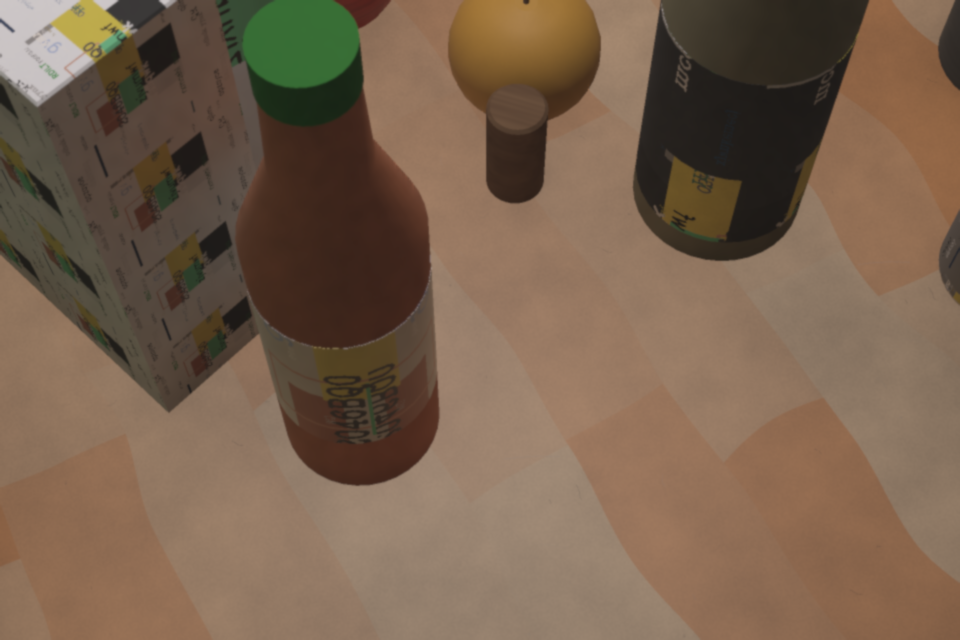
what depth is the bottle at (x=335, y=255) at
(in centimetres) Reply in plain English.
The bottle at (x=335, y=255) sits about 45.1 cm away.
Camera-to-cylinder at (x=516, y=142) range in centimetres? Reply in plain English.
It's about 60.6 cm away.
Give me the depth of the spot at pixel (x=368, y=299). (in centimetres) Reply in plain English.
46.6 cm.
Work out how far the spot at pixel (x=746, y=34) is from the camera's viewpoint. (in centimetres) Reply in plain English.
It's 51.0 cm away.
